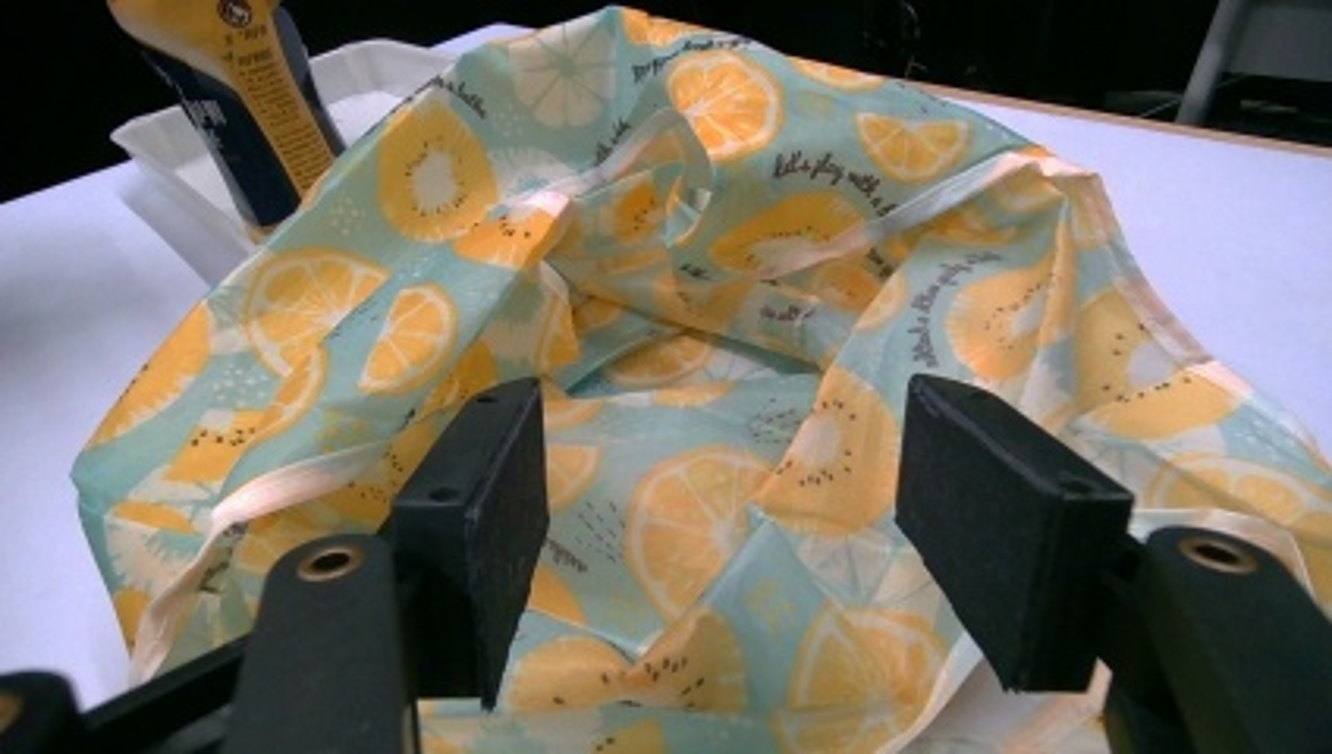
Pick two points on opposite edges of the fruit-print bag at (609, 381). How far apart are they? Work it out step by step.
Actual span ≈ 26.9 cm
Endpoints: (133, 381), (1242, 381)
Apparent span = 1242 - 133 = 1109 px
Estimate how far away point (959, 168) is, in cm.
18.5
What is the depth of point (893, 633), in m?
0.15
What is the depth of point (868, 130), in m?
0.19
